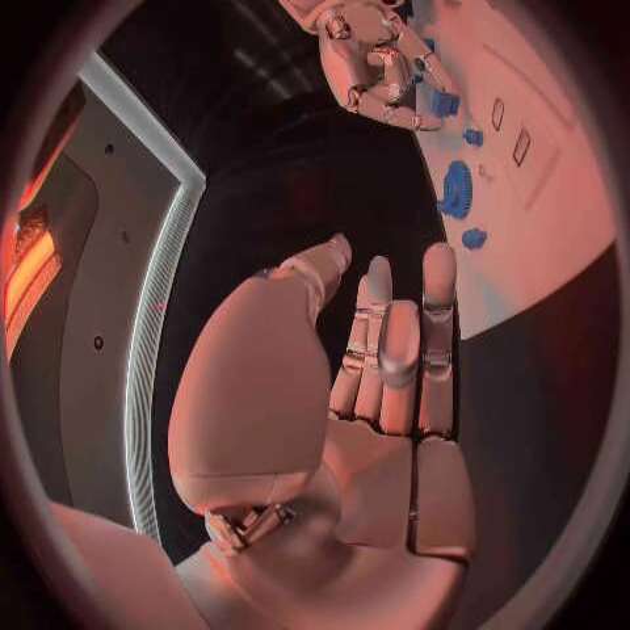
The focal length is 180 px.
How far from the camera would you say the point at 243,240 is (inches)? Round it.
30 inches.

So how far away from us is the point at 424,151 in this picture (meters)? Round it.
0.22 meters.

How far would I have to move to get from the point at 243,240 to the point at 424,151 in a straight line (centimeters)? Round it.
74 centimeters.

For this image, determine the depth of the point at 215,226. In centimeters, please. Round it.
86 centimeters.

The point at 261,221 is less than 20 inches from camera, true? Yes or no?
No.

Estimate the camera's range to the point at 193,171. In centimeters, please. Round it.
95 centimeters.

